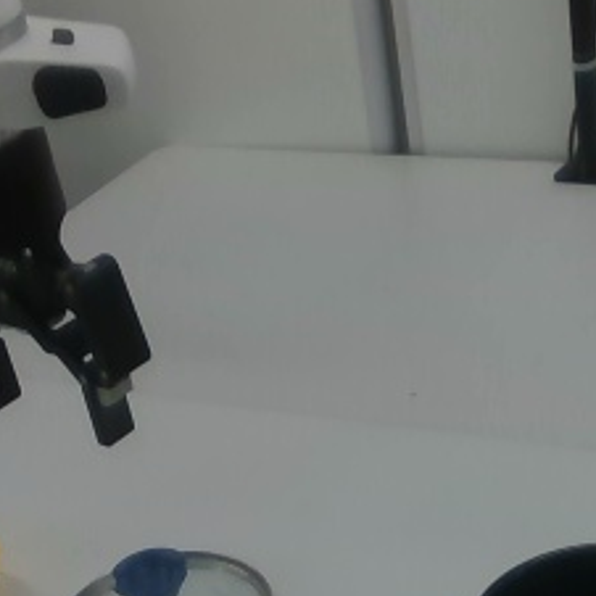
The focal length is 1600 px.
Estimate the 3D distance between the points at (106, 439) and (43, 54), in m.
0.20
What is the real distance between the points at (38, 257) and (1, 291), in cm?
3.0
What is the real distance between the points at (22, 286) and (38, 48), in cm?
12.1
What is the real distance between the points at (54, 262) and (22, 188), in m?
0.04
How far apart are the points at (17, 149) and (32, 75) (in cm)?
4.5
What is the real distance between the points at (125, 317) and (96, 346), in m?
0.02
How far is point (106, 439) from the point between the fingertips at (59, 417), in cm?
5.1
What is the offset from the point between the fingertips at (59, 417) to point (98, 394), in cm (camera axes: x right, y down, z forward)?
3.0, -0.9, -5.1
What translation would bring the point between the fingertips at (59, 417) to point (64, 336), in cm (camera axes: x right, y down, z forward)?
1.5, -3.8, -6.5
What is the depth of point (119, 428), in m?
0.83
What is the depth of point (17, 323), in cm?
82.7
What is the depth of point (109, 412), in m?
0.83
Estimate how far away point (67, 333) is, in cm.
81.1
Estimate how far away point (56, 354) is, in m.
0.81
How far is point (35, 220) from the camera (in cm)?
78.2
